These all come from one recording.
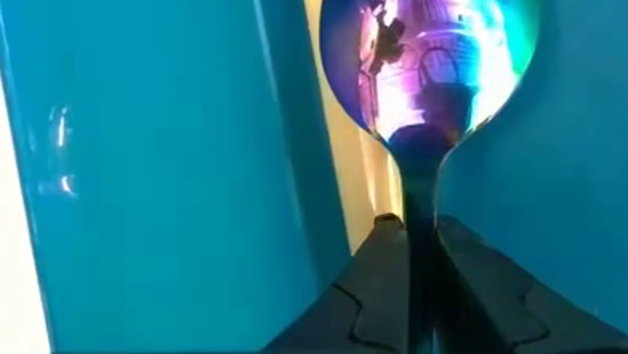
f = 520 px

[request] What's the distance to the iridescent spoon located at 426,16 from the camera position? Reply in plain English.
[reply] The iridescent spoon located at 426,16 appears at a camera distance of 9.1 centimeters.
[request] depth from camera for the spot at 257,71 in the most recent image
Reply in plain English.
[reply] The z-distance from the camera to the spot at 257,71 in the most recent image is 13.5 centimeters.
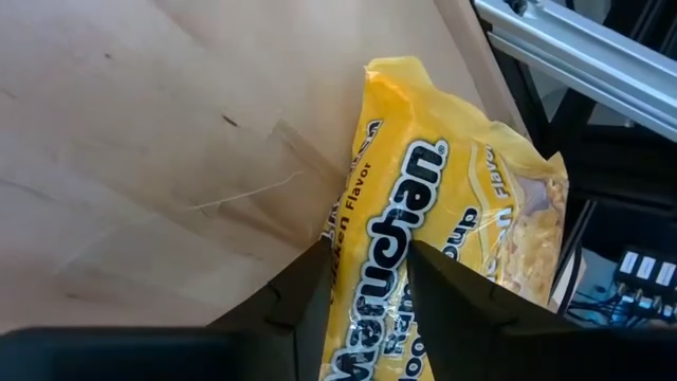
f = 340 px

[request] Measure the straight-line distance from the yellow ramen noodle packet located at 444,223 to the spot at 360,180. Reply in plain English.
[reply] The Euclidean distance from the yellow ramen noodle packet located at 444,223 to the spot at 360,180 measures 2.9 centimeters.
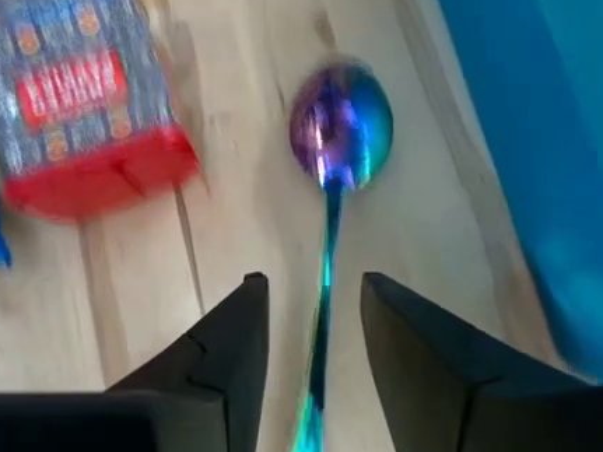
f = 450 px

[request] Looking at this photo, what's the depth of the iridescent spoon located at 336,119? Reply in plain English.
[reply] The image puts the iridescent spoon located at 336,119 at a depth of 18.3 centimeters.
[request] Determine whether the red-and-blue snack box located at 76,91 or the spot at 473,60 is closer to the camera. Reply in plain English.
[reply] Between the red-and-blue snack box located at 76,91 and the spot at 473,60, the lens is nearest to the red-and-blue snack box located at 76,91.
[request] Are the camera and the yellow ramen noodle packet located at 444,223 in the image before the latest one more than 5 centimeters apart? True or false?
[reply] true
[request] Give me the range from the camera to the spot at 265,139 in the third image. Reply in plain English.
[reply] The image puts the spot at 265,139 in the third image at a depth of 20.1 centimeters.
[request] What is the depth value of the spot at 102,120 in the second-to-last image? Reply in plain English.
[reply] Along the camera's viewing axis, the spot at 102,120 in the second-to-last image is 8.2 centimeters out.
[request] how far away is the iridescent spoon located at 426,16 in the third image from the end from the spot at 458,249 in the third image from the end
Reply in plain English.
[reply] The 3D distance between the spot at 458,249 in the third image from the end and the iridescent spoon located at 426,16 in the third image from the end comes to 4.1 centimeters.
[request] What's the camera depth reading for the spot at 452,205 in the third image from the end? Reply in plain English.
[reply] Looking through the camera, the spot at 452,205 in the third image from the end is about 11.8 centimeters away.
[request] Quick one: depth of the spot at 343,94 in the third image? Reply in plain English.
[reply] The z-distance from the camera to the spot at 343,94 in the third image is 18.9 centimeters.
